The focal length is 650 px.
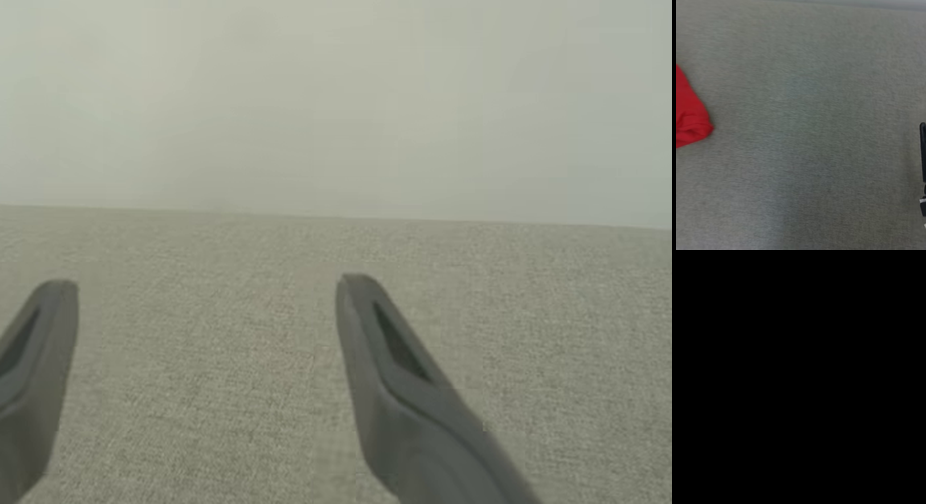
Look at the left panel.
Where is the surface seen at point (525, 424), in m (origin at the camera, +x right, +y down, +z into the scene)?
(0.058, 0.054, 0.211)

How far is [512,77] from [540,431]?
0.328 meters

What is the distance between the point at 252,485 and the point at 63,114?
463mm

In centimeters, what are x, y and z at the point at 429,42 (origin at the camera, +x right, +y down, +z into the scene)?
(6.4, -14.7, 47.9)

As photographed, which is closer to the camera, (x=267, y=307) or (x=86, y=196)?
(x=267, y=307)

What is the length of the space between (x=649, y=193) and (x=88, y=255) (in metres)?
0.386

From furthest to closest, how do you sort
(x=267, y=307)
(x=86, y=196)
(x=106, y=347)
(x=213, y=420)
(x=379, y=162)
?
(x=86, y=196), (x=379, y=162), (x=267, y=307), (x=106, y=347), (x=213, y=420)

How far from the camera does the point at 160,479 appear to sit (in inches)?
7.42

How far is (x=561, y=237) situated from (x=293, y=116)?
24.6 cm

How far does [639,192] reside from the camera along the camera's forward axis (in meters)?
0.495

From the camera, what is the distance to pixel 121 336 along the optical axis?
0.256 metres

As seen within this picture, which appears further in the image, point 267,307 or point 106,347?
point 267,307

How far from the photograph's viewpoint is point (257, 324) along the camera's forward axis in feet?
0.873

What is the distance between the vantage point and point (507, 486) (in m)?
0.074

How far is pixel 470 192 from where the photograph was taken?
0.517 meters

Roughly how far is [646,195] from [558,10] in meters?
0.142

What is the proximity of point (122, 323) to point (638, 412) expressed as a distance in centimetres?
19.1

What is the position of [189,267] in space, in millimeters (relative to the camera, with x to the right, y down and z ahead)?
(-72, 7, 316)

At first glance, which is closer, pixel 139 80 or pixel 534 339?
pixel 534 339

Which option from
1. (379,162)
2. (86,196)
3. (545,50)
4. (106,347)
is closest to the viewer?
(106,347)

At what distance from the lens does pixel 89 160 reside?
563 mm

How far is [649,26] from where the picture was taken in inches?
17.79

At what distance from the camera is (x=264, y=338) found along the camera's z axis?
0.257 m
